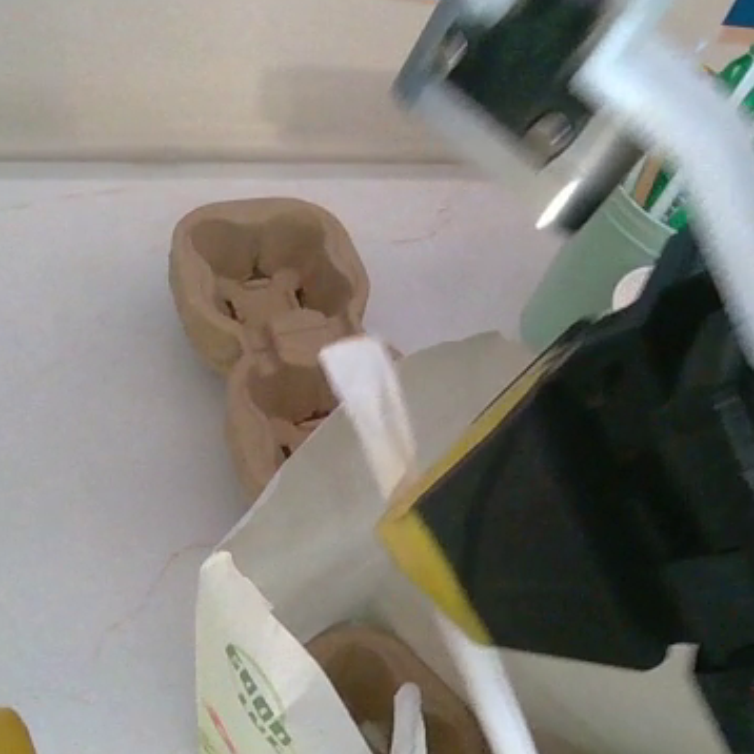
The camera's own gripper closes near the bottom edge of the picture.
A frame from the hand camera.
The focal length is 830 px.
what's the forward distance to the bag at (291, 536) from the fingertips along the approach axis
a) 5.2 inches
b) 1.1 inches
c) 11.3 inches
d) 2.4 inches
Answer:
a
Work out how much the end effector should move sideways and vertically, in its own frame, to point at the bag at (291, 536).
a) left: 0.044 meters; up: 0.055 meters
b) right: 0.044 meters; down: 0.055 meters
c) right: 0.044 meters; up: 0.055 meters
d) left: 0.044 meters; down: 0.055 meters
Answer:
d
